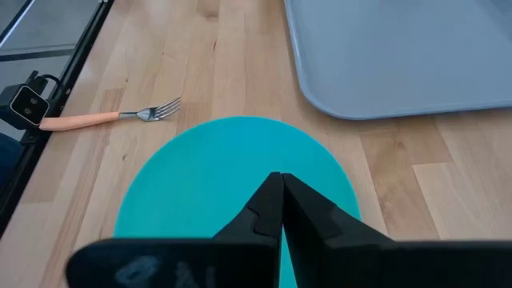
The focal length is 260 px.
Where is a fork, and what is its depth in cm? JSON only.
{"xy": [152, 114], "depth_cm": 36.5}
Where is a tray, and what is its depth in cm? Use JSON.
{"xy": [398, 57], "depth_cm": 38.5}
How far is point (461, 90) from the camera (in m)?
0.342
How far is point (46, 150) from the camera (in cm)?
35.1
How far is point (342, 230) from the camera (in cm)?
6.3
